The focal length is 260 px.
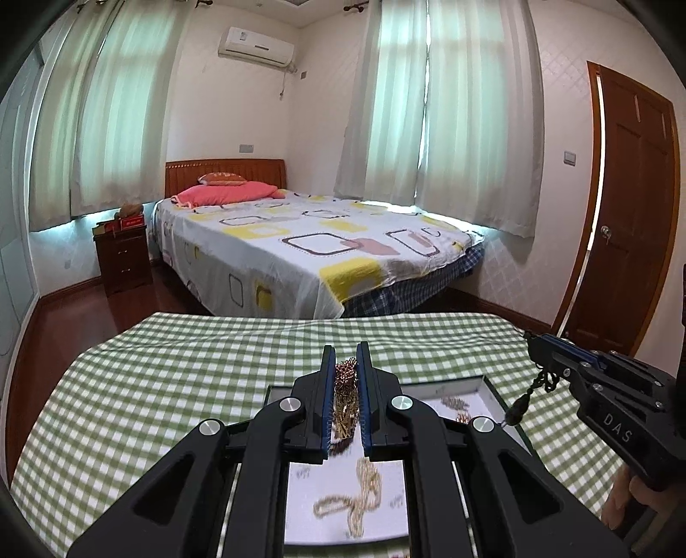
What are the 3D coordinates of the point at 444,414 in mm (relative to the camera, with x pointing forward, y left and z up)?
(333, -142, -186)

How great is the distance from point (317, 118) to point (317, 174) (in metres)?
0.618

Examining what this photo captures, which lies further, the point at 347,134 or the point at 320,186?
the point at 320,186

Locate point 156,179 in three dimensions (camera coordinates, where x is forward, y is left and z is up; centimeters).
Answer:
(164.3, 159.4, 90.5)

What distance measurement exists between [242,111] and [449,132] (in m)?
2.033

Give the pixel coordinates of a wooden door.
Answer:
[630,223]

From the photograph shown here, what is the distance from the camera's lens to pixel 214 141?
2.038 metres

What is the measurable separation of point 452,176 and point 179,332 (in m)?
1.762

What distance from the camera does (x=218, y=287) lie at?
987 mm

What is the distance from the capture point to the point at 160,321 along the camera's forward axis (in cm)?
50.1

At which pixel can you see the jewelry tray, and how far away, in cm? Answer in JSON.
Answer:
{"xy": [490, 391], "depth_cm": 34.4}

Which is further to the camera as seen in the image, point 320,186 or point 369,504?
point 320,186

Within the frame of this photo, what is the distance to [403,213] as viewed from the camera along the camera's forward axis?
1.828 metres

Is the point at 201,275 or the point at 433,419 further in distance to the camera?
the point at 201,275

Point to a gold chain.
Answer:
(360,498)

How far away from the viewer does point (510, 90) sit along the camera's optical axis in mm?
1096

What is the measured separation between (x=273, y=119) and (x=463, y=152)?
6.856 feet

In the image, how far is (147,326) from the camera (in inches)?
18.56

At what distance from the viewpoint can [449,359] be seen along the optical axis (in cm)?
45.0

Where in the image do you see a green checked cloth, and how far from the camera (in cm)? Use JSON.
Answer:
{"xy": [150, 386], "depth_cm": 31.0}

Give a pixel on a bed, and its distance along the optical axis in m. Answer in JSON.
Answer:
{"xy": [309, 245], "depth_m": 0.818}

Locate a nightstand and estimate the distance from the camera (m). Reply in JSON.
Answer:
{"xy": [122, 258], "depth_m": 1.431}

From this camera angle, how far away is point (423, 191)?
1773mm
